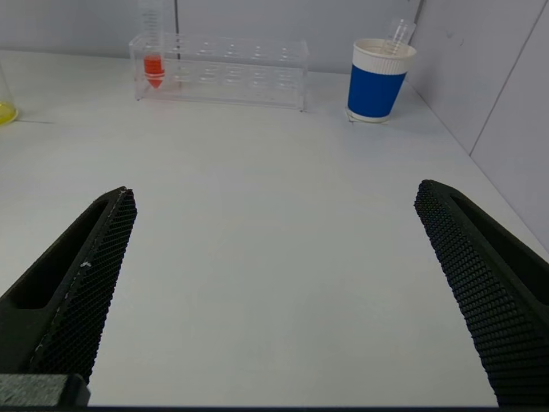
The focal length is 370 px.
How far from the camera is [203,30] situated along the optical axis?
2.075 feet

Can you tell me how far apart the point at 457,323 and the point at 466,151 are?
278mm

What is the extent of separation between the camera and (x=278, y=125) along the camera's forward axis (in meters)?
0.483

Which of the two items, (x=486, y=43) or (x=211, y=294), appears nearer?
(x=211, y=294)

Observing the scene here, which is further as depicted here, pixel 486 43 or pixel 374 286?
pixel 486 43

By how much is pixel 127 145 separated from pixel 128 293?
0.213 metres

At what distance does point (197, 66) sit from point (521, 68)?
0.397 m

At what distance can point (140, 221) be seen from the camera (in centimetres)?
31.3

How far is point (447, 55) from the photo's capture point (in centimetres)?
53.8

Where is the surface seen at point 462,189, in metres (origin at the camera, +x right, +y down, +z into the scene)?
(0.197, -0.018, 0.407)

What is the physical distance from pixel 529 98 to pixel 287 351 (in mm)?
337

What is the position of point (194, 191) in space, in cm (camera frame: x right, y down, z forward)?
(-7.7, -1.3, 35.4)

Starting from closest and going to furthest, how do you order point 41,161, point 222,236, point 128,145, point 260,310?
point 260,310, point 222,236, point 41,161, point 128,145

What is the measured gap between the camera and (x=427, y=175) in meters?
0.419

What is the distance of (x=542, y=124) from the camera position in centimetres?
35.6

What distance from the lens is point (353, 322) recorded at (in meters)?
0.256

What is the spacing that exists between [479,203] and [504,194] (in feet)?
0.113

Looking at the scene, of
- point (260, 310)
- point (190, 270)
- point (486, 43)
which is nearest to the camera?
point (260, 310)

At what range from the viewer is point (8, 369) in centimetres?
6.0

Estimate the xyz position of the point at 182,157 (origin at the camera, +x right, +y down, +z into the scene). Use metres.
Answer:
(-0.101, -0.053, 0.401)

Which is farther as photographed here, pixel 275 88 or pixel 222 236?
pixel 275 88

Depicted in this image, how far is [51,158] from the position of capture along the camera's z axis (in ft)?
1.230

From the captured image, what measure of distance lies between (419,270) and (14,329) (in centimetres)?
28.7
